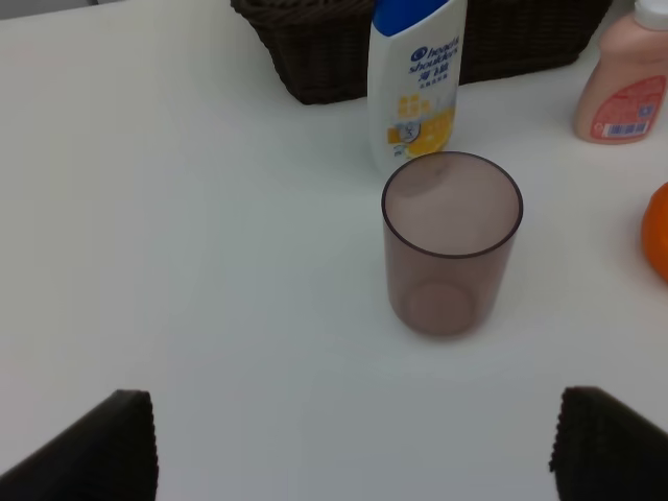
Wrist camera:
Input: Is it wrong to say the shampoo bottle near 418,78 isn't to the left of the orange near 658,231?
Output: yes
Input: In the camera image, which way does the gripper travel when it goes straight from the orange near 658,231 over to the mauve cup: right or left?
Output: left
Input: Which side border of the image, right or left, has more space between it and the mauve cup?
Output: left
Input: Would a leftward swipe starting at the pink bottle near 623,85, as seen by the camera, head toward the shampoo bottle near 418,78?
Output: yes
